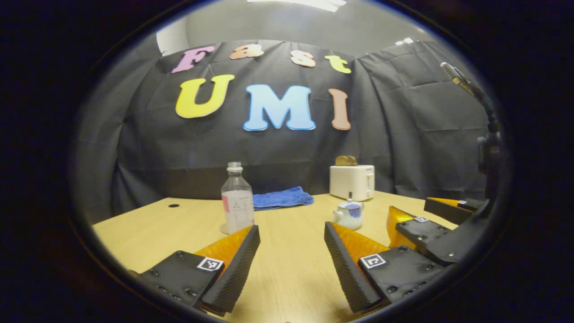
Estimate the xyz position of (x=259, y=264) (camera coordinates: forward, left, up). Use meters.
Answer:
(0.203, 0.052, -0.214)

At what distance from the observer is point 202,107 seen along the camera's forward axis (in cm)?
67.0

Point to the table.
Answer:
(148, 224)

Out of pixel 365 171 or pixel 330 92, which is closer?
pixel 365 171

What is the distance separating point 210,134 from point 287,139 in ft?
1.381

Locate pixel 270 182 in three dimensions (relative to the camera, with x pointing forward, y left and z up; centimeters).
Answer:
(73.5, 8.5, -11.4)

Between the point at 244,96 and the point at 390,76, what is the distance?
0.983 m

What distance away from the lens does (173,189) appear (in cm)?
64.0

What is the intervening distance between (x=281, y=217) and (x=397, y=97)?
99.9 centimetres

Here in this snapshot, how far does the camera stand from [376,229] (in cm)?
27.9

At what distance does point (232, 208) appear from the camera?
257 mm

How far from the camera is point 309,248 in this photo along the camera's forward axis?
0.255 meters

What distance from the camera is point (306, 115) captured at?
30.66 inches

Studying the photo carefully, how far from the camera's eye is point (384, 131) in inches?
30.61

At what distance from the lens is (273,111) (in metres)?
0.748

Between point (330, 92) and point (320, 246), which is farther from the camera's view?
point (330, 92)

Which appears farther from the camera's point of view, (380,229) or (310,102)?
(310,102)

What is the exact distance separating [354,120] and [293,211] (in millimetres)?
776
